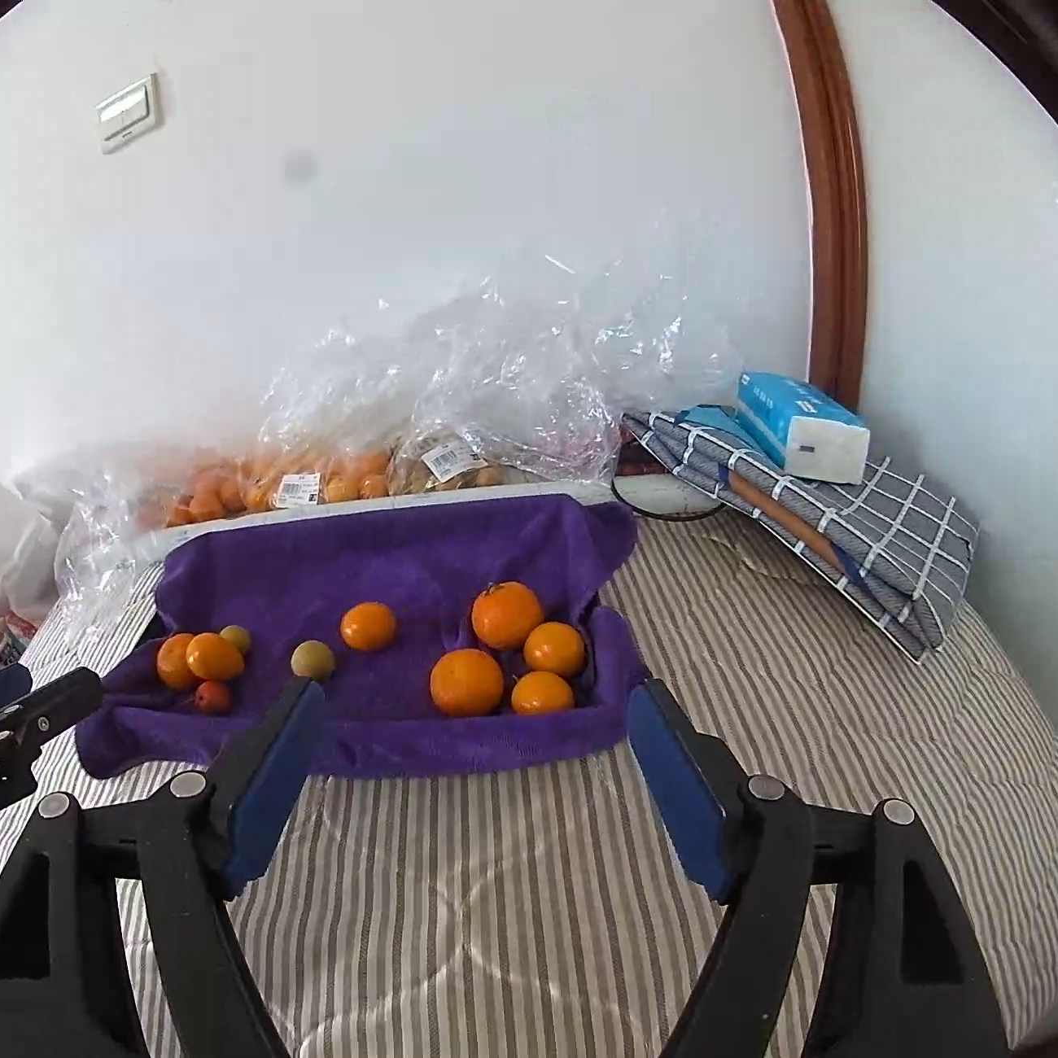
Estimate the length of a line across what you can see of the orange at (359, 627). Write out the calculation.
Physical size: about 3.8 cm
Endpoints: (339, 627), (396, 627)
Size in the image = 396 - 339 = 57 px
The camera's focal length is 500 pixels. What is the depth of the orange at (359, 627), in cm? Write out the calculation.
Distance from the camera = focal length * physical size / size in the image = 500 * 3.8 / 57 = 33.3 cm
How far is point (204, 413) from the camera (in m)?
0.523
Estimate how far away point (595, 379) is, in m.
0.369
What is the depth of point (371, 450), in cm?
49.2
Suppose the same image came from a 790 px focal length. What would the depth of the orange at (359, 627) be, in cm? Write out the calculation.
Distance from the camera = focal length * physical size / size in the image = 790 * 3.8 / 57 = 52.7 cm
